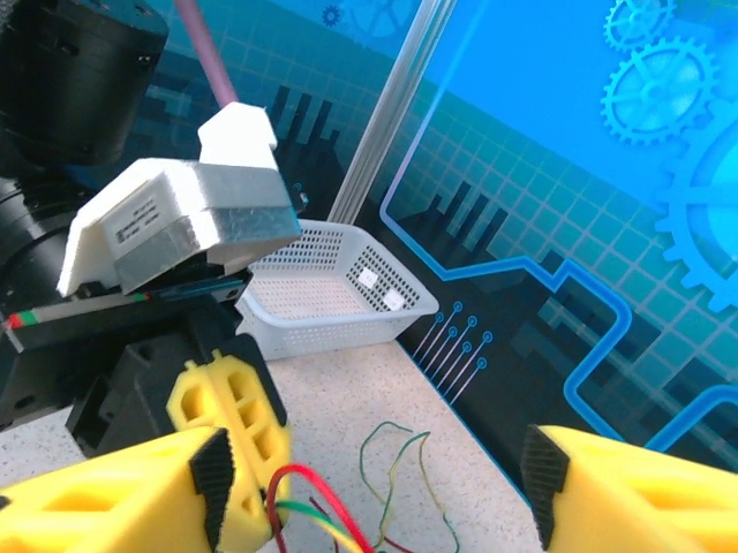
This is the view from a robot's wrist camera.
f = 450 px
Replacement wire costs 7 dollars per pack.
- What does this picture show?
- A robot workspace with black and yellow gripper parts, loose thin wires and a white plastic basket on a speckled table, in front of a blue wall decorated with gears.
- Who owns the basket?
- The photo can't tell me that.
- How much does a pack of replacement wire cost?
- 7 dollars
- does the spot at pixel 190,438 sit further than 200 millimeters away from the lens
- no
